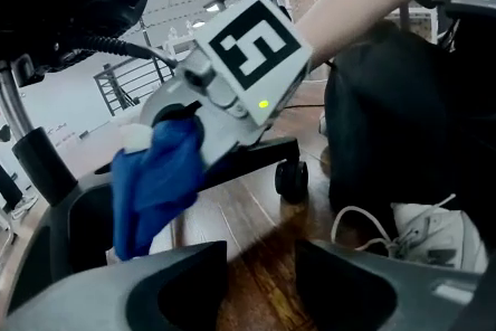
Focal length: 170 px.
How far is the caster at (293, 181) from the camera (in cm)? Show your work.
Physical span ≈ 4.8 cm
Edges: (275, 181), (307, 181)
Span in pixels = 307 - 275 = 32 px
Distance from the camera = focal length · physical span / span in pixels = 170 · 4.8 / 32 = 25.5 cm
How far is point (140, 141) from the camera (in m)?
0.121
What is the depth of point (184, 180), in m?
0.118
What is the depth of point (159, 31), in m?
2.474
